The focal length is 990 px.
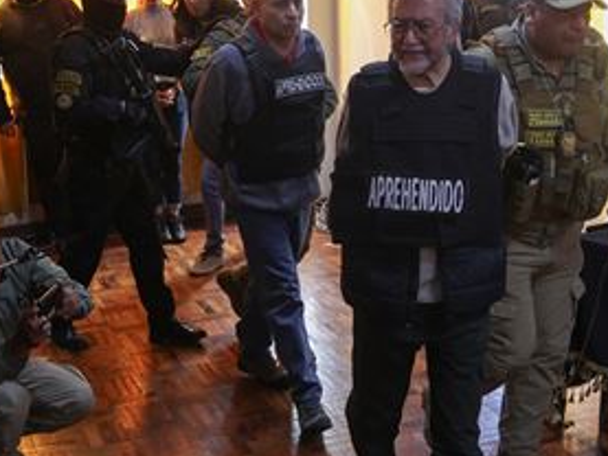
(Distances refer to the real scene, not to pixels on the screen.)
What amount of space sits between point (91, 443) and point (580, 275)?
1.58m

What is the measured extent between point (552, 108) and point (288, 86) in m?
0.83

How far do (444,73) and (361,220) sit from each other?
1.20 feet

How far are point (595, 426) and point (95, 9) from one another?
2253 mm

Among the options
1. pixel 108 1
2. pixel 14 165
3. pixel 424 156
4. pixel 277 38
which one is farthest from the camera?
pixel 14 165

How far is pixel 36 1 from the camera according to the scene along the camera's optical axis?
4.80 m

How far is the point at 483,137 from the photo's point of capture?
213 cm

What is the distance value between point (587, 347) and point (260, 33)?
135 cm

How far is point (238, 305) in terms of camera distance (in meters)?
3.68

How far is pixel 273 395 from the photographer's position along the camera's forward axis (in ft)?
11.2

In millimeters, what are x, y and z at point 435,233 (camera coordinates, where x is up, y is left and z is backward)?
(-12, -283, -2117)

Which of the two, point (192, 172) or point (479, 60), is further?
point (192, 172)

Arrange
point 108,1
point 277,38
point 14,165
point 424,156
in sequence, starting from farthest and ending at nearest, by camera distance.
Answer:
point 14,165, point 108,1, point 277,38, point 424,156

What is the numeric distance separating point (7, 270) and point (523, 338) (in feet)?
4.28

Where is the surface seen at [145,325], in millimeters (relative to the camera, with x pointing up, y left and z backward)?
(-408, 659, -4127)

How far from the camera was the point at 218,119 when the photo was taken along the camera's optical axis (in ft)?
9.80

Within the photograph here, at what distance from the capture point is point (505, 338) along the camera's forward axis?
2.56 m

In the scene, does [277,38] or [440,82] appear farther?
[277,38]

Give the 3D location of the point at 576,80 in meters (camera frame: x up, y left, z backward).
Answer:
(0.38, -0.70, -2.55)

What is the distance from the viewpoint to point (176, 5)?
15.3 ft

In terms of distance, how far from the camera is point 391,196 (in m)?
2.12

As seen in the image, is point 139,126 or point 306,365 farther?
point 139,126

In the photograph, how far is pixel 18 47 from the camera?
4.81 meters
